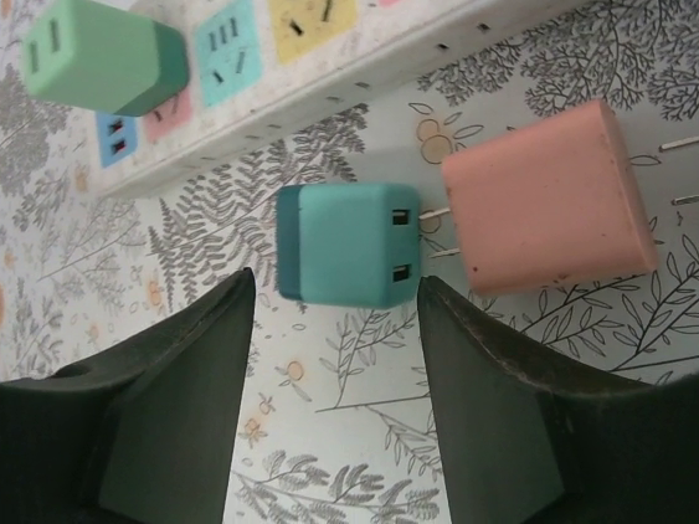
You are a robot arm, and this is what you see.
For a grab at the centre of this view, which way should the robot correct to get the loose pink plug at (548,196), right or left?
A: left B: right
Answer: B
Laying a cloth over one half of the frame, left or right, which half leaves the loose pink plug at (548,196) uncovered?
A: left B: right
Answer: A
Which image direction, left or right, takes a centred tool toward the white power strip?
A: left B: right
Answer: B
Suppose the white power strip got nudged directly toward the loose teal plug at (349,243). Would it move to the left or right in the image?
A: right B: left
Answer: B
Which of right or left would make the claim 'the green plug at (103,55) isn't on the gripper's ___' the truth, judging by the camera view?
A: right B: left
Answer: A
